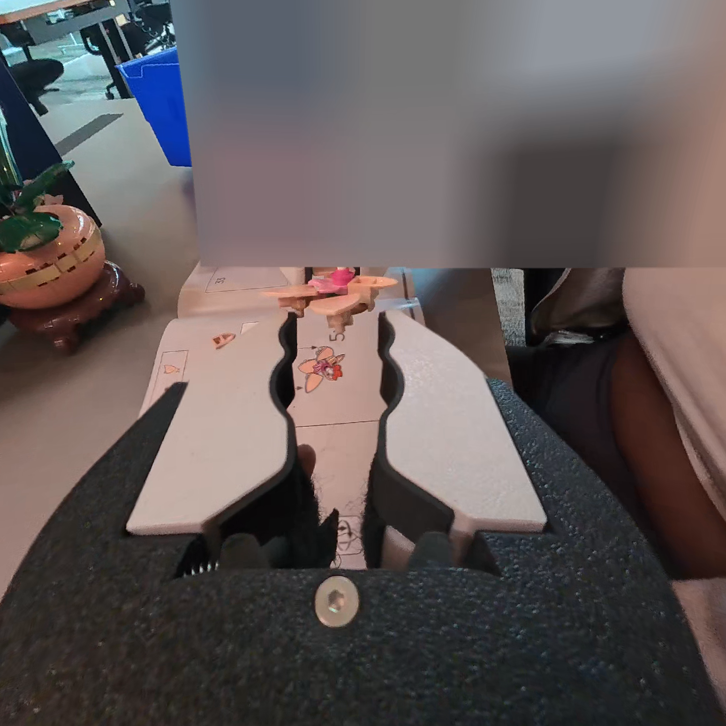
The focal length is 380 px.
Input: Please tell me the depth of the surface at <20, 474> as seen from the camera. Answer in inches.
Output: 7.7
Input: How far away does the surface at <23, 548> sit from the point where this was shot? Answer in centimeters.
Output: 17.4
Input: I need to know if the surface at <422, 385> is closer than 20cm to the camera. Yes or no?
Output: Yes
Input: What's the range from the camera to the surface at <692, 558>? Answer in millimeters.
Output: 197
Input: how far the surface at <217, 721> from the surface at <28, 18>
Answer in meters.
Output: 2.798
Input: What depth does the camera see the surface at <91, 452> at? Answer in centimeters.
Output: 20.4
